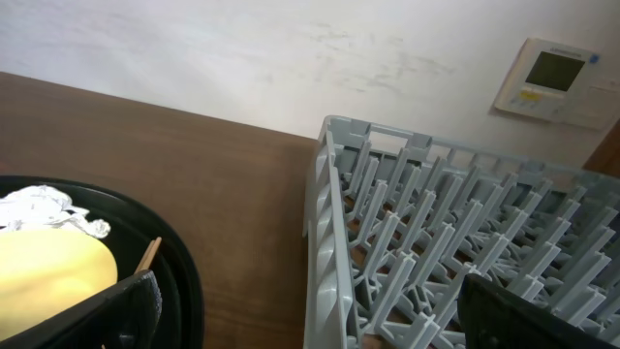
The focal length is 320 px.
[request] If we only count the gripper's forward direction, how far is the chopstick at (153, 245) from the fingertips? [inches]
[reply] approximately 6.6 in
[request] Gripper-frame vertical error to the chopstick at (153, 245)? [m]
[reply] 0.113 m down
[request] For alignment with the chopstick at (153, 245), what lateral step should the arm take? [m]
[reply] 0.146 m left
